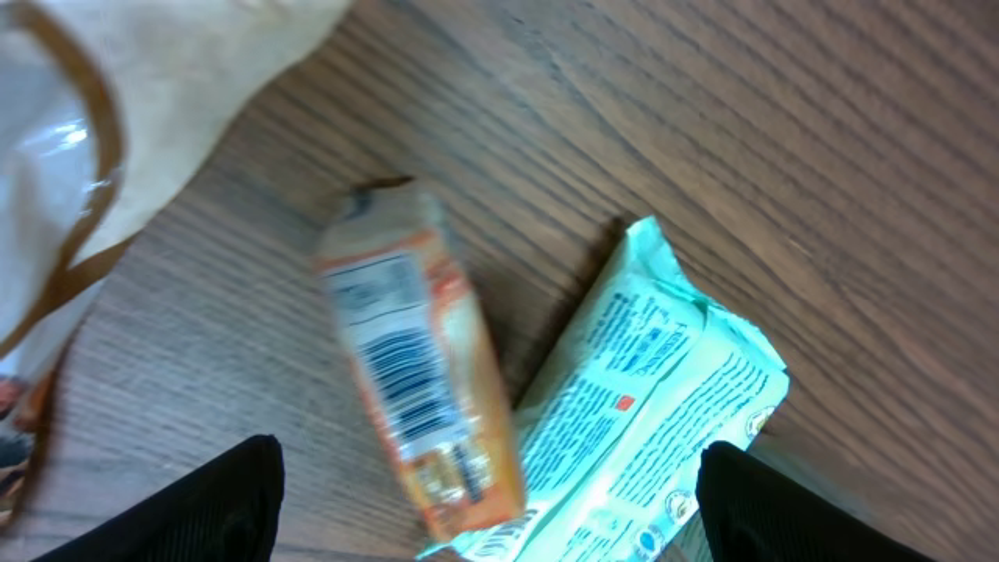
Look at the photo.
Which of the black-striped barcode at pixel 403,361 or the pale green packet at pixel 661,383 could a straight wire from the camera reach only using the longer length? The pale green packet
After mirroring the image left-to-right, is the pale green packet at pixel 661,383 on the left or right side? Left
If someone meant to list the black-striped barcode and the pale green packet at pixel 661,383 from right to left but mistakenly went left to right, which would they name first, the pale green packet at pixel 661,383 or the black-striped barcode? The black-striped barcode
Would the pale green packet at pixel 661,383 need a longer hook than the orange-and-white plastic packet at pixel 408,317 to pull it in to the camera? Yes
